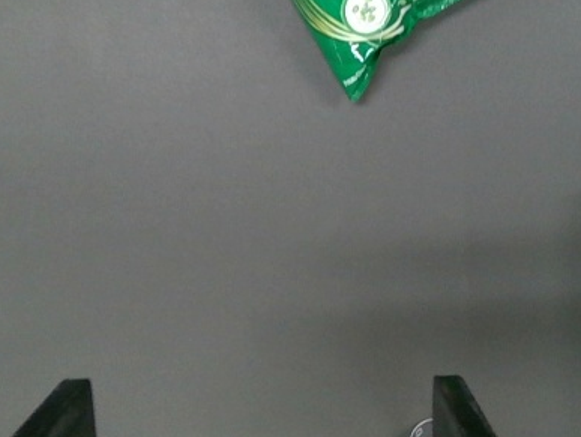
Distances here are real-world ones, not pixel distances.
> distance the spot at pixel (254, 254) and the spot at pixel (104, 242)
About 0.143 metres apart.
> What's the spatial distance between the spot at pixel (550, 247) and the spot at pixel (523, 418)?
Roughly 0.172 metres in a straight line.
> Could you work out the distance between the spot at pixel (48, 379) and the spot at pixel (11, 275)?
roughly 0.110 metres
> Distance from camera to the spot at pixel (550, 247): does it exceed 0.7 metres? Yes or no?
no
